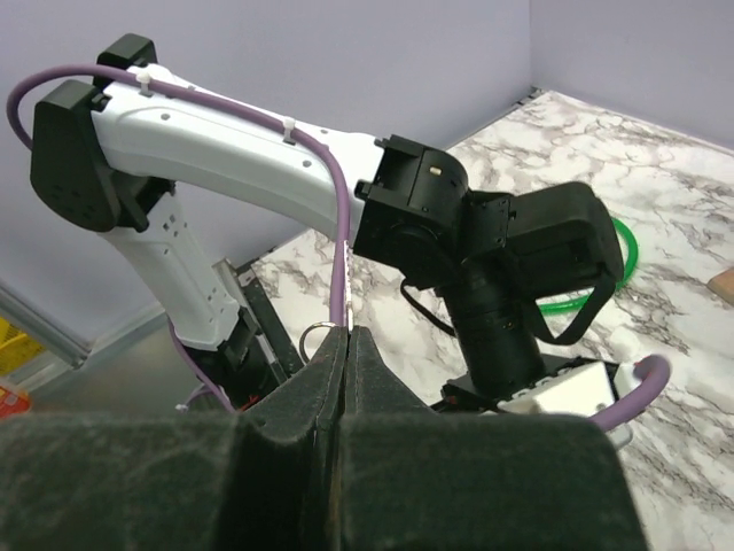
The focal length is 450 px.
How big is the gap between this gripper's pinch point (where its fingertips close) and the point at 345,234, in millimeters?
134

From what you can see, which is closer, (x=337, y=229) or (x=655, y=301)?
(x=337, y=229)

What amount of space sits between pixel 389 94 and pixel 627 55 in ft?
1.335

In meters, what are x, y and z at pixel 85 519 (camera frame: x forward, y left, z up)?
(0.029, 0.019, -0.016)

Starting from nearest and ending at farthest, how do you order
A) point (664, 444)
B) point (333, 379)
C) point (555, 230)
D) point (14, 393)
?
point (333, 379) → point (555, 230) → point (664, 444) → point (14, 393)

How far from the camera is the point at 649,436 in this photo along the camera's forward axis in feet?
1.498

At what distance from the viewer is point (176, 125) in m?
0.277

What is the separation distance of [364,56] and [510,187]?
1.088 feet

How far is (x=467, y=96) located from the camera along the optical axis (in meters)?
0.911

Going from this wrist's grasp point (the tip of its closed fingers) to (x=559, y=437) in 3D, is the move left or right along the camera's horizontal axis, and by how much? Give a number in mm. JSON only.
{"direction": "right", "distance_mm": 20}

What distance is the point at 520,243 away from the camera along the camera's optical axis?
282mm

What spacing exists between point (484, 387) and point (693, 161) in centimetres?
60.8

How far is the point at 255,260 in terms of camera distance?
85.3 centimetres

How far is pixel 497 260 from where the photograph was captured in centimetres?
29.7

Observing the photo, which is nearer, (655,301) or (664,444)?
(664,444)

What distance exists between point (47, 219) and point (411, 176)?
24.52 inches

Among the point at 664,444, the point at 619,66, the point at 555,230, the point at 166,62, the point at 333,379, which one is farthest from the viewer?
the point at 619,66

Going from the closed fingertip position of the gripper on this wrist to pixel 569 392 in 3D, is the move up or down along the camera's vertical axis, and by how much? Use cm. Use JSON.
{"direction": "down", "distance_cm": 4.7}

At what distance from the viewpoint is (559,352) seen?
54.0 cm

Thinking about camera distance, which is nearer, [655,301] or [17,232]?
[655,301]

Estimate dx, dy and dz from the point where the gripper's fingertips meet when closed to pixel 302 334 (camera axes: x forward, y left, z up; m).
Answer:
(0.509, 0.093, -0.063)

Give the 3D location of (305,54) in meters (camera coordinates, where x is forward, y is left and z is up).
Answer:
(0.704, 0.101, 0.351)

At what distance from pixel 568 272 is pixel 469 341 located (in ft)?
0.282

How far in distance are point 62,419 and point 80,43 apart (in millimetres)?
697

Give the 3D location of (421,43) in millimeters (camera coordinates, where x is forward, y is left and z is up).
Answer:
(793, -91, 416)

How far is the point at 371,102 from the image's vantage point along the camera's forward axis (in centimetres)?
80.9

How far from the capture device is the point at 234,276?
2.700ft
